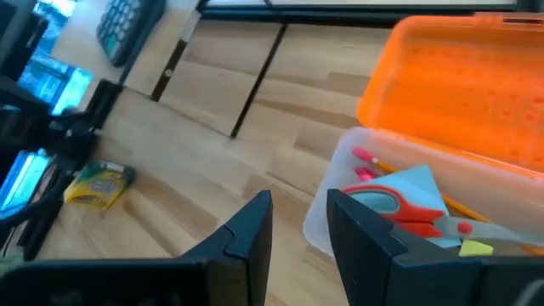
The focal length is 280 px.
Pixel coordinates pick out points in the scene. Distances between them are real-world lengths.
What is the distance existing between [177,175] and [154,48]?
216 millimetres

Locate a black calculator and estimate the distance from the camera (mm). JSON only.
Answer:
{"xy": [127, 20], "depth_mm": 341}

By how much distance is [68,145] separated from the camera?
24.26 inches

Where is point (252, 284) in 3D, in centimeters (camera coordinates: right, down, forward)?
(-0.6, 2.9, 6.2)

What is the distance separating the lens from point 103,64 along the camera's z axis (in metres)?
0.388

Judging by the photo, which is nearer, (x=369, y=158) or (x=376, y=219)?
(x=376, y=219)

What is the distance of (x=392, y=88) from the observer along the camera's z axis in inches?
12.65

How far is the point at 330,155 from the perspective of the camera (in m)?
0.339

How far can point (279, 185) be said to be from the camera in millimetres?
362

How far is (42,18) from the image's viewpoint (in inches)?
32.67

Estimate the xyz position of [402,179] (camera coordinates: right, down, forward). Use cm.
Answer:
(11.9, 2.4, 26.2)

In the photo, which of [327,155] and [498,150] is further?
[327,155]

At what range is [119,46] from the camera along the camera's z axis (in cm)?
34.5

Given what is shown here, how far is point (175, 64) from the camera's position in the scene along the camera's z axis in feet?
1.042

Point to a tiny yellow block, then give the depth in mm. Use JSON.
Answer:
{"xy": [476, 247], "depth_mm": 229}

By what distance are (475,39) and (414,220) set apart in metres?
0.206

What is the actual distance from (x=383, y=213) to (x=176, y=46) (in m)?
0.281

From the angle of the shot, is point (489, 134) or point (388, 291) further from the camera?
point (489, 134)

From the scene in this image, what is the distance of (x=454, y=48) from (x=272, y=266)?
323 millimetres
